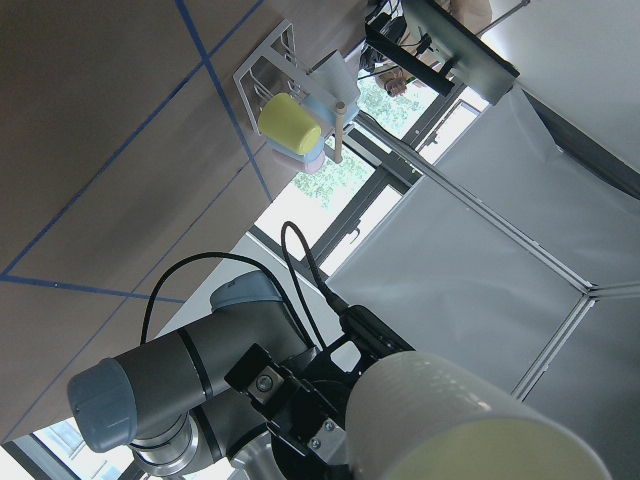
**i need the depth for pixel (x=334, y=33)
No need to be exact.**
38 inches.

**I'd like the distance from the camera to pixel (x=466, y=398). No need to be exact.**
5 inches.

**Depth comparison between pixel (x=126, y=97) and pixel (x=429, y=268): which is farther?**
Pixel (x=429, y=268).

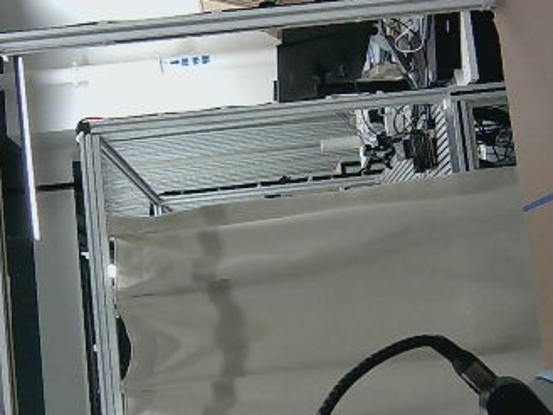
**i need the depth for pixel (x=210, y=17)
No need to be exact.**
55 inches.

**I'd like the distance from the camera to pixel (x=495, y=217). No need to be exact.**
75 inches.

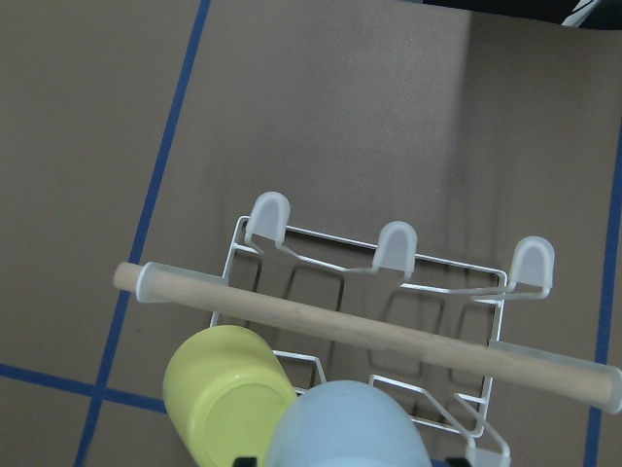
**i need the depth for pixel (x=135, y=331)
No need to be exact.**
15 inches.

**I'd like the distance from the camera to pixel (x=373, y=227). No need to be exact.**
15 inches.

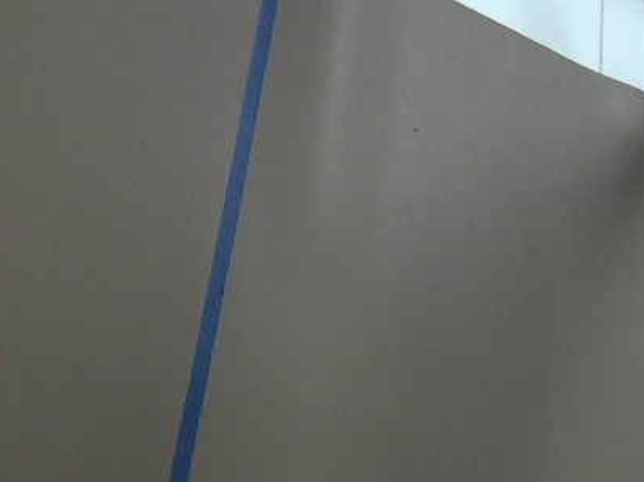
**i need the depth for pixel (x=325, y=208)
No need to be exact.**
18 inches.

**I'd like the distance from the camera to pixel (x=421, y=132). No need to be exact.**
20 inches.

